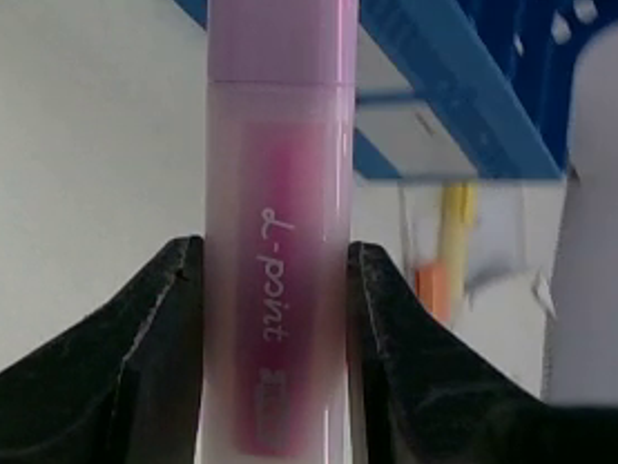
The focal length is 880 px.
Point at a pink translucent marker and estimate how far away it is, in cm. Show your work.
Pixel: (282, 39)
Opposite edges: (206, 192), (351, 195)
Span in pixels = sqrt((351 - 206)**2 + (195 - 192)**2) = 145 px
Actual span ~ 2.3 cm
Depth = focal length * actual span / span in pixels = 880 * 2.3 / 145 = 14.0 cm
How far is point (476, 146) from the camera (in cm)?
47.5
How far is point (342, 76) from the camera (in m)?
0.137
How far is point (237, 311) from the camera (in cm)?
13.9
